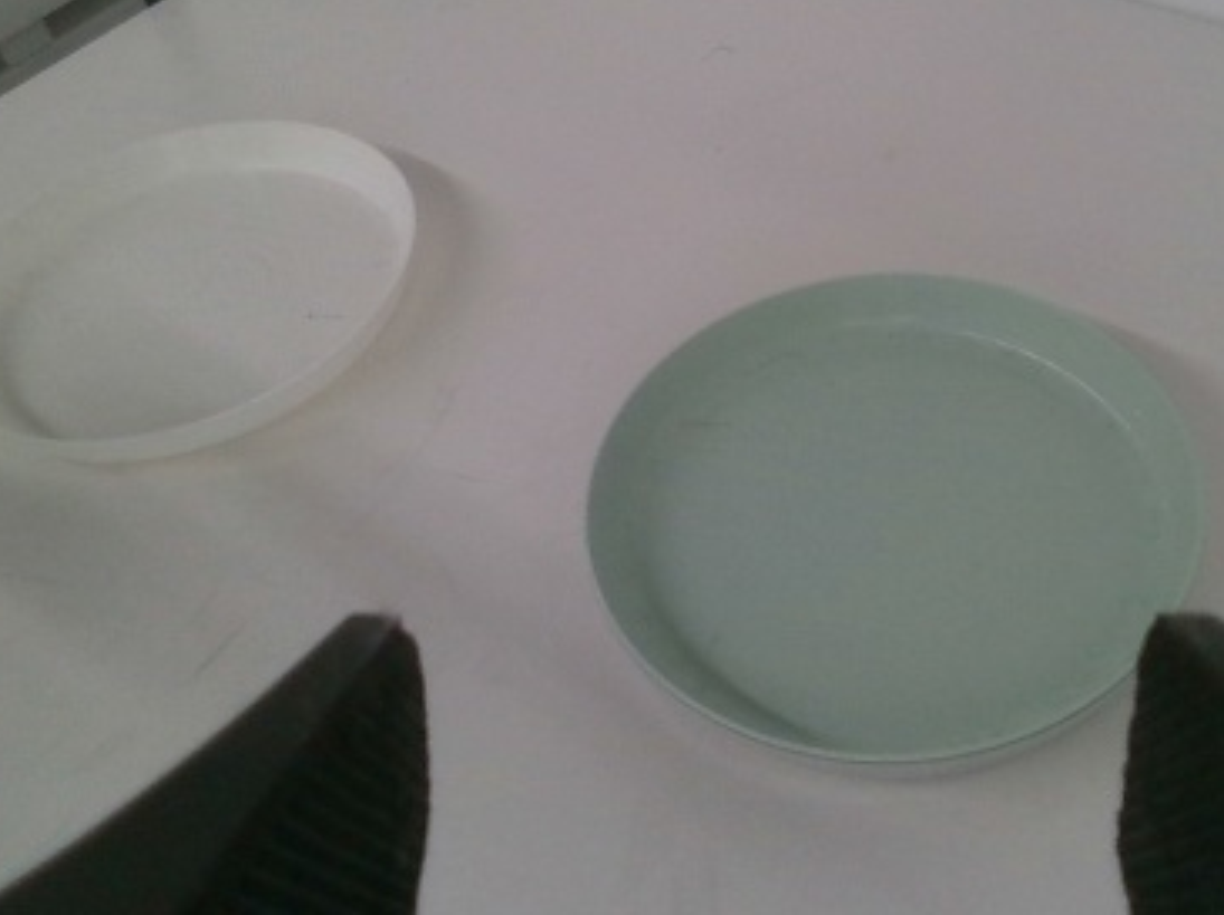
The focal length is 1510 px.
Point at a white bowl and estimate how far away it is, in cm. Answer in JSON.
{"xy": [182, 286], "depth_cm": 61.4}
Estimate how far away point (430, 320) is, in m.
0.58
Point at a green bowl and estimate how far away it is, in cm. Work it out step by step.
Location: (897, 514)
Endpoints: (588, 519), (1198, 519)
Apparent size = 1198 - 588 = 610 px
Physical size ≈ 18.4 cm
Distance from the camera = focal length · physical size / apparent size = 1510 · 18.4 / 610 = 45.5 cm
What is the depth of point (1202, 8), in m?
0.66
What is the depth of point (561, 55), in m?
0.69
